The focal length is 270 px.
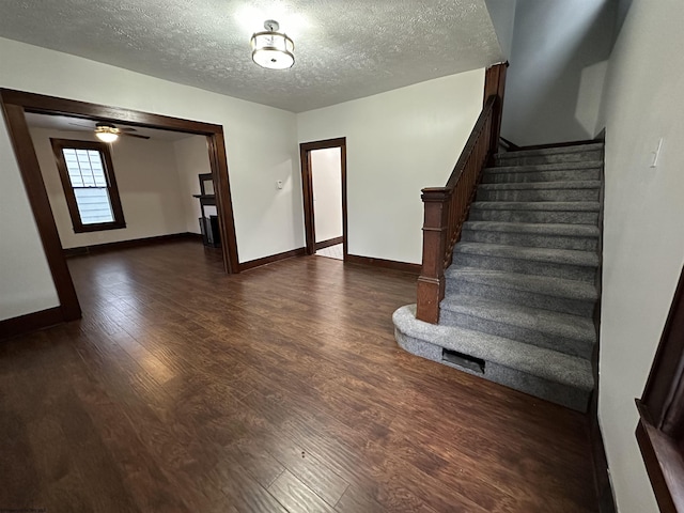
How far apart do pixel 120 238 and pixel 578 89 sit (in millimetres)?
9024

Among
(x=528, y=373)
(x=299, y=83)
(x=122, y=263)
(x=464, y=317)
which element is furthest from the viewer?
(x=122, y=263)

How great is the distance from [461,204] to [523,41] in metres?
3.78

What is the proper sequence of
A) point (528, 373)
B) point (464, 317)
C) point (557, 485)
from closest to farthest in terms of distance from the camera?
1. point (557, 485)
2. point (528, 373)
3. point (464, 317)

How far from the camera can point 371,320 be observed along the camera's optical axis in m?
2.60

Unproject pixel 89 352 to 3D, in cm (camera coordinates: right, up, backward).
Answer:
(-202, -77, -218)

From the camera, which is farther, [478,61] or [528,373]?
[478,61]

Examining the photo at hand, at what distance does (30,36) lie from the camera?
2170 millimetres

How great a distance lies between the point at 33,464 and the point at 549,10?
6935 millimetres

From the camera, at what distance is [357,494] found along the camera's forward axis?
3.76 ft

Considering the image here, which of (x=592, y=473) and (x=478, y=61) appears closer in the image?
(x=592, y=473)

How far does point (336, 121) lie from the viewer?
13.9 feet

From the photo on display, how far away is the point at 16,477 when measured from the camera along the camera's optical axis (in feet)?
4.04

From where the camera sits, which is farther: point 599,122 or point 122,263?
point 122,263

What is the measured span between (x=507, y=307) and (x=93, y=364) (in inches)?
121

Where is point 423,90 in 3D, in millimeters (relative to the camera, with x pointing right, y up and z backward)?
(1020, 2074, -3396)

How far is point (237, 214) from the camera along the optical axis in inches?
159

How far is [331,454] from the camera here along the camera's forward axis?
1314mm

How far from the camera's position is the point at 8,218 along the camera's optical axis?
2.32 m

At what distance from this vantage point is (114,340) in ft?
7.66

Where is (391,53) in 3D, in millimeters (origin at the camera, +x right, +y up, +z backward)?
(475, 1936, -2602)

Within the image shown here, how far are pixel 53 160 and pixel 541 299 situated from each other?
319 inches

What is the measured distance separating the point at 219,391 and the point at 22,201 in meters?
2.50
